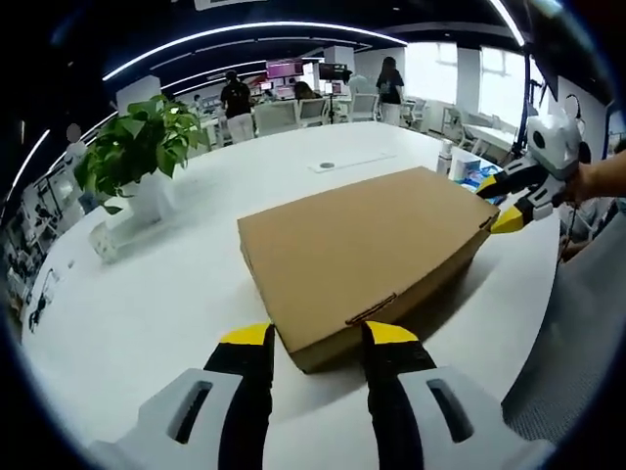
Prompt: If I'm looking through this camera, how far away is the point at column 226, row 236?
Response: Estimated at 0.338 meters.

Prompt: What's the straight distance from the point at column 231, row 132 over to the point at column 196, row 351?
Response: Estimated: 2.833 meters.

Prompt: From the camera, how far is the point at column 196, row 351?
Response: It's 0.178 meters away.

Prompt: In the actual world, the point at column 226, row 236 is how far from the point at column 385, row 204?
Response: ~0.270 meters

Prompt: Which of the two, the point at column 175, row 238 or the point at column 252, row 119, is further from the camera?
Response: The more distant is the point at column 252, row 119.

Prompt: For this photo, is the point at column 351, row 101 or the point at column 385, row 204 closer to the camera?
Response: That would be the point at column 385, row 204.

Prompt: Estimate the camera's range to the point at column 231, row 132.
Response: It's about 2.362 meters away.

